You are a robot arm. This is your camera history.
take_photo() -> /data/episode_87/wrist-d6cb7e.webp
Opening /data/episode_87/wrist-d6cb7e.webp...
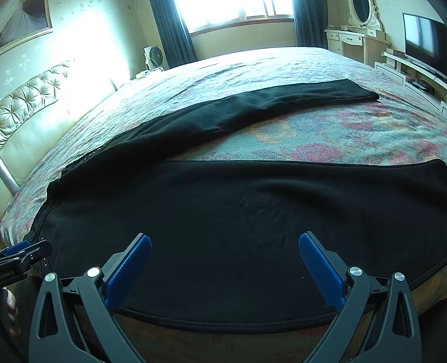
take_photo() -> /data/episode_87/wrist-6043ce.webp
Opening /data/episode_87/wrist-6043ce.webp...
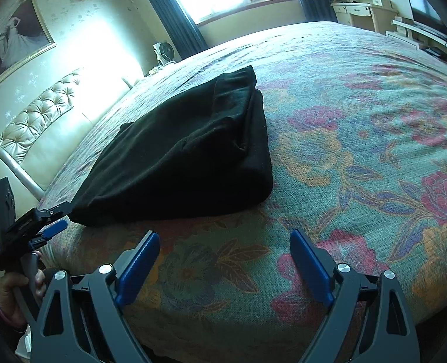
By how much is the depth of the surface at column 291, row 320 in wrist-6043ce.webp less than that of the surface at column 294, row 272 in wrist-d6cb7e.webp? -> 0.044 metres
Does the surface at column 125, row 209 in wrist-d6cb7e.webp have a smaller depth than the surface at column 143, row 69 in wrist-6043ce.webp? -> yes
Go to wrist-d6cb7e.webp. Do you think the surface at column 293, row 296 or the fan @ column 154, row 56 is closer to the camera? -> the surface at column 293, row 296
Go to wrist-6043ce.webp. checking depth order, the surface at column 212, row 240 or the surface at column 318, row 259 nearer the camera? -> the surface at column 318, row 259
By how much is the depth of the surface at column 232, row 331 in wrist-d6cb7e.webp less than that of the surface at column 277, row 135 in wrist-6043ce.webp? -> 0.094 metres
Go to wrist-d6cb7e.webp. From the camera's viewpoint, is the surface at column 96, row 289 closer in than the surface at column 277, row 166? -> yes
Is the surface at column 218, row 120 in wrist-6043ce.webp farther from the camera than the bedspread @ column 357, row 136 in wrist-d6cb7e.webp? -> no
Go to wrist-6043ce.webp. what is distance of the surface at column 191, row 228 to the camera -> approx. 0.156 metres
